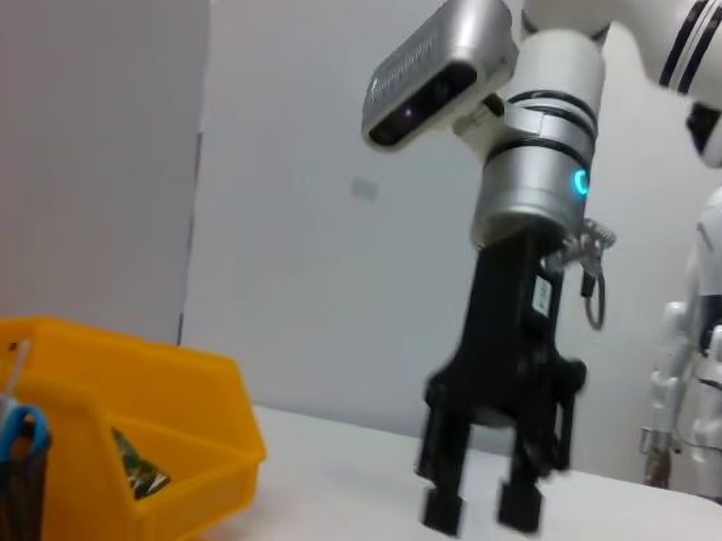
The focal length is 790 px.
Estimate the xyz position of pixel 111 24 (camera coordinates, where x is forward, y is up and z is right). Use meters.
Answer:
(0.714, 0.220, -0.223)

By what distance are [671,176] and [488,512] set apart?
196.7cm

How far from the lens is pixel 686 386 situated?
221.2 cm

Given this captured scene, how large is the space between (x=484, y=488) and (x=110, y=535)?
384mm

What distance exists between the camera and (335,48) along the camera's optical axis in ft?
2.851

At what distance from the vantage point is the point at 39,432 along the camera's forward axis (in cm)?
38.5

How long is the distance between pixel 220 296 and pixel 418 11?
0.382 meters

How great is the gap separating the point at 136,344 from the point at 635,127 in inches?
83.89

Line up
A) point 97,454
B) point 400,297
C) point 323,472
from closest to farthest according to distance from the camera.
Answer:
point 97,454 < point 323,472 < point 400,297

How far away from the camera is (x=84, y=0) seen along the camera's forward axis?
0.672m

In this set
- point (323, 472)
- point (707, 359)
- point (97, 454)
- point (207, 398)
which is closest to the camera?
point (97, 454)

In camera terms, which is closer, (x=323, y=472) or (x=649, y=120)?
(x=323, y=472)

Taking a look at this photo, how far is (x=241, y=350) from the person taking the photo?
0.908 m

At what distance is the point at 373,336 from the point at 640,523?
0.328 metres

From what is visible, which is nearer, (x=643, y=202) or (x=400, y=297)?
(x=400, y=297)

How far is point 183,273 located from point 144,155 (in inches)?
6.55

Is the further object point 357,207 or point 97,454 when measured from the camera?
point 357,207

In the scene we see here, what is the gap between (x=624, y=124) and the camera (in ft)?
7.923

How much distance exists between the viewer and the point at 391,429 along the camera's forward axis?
87.2 centimetres

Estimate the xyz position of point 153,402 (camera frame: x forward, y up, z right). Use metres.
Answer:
(0.567, -0.095, -0.149)

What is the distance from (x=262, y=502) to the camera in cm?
61.5

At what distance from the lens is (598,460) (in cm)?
246.1

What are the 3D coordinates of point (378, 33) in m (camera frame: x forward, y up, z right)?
(0.859, 0.254, 0.019)
